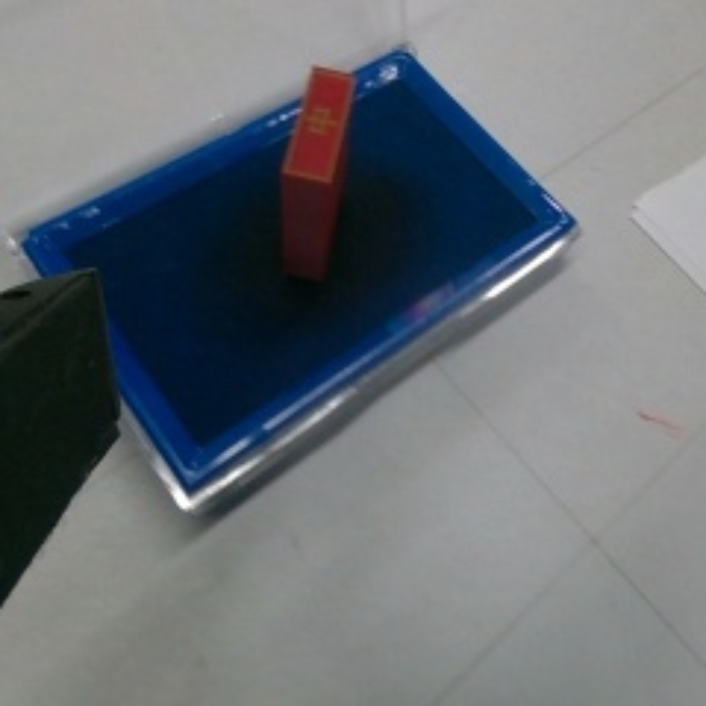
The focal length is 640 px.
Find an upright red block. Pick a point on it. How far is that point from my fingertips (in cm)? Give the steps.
Where the fingertips would meet: pixel (413, 325), depth ≈ 10.8 cm
Upright red block: pixel (322, 172), depth ≈ 13.7 cm
Ahead = object depth - fingertip depth = 13.7 - 10.8 = 2.9 cm
Right of the fingertips ≈ -1.8 cm
Down from the fingertips ≈ -3.4 cm
Distance = sqrt(ahead^2 + right^2 + down^2) = sqrt(2.9^2 + (-1.8)^2 + (-3.4)^2) = 4.8 cm
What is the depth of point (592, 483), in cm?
17.4
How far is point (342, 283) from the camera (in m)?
0.173
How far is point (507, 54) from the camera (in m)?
0.238
